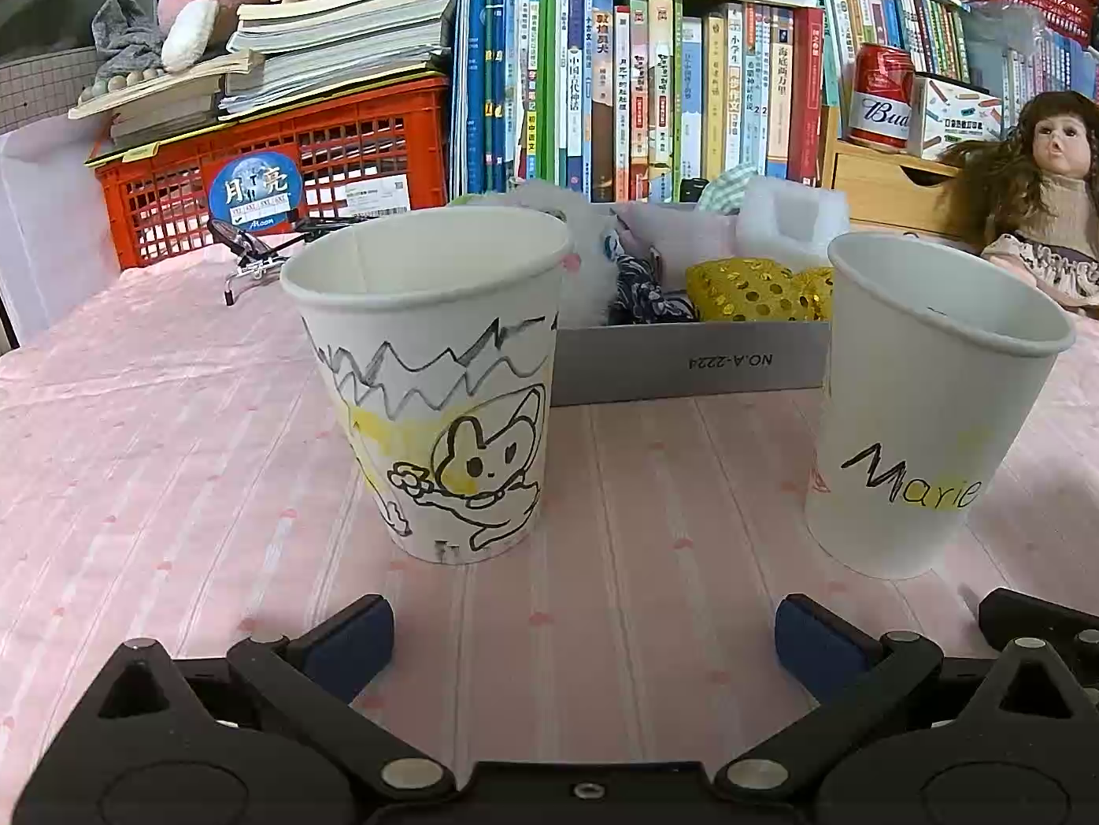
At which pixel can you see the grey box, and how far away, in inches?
(x=687, y=363), 9.1 inches
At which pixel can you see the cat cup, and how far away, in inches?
(x=435, y=391), 5.2 inches
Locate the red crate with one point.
(x=294, y=178)
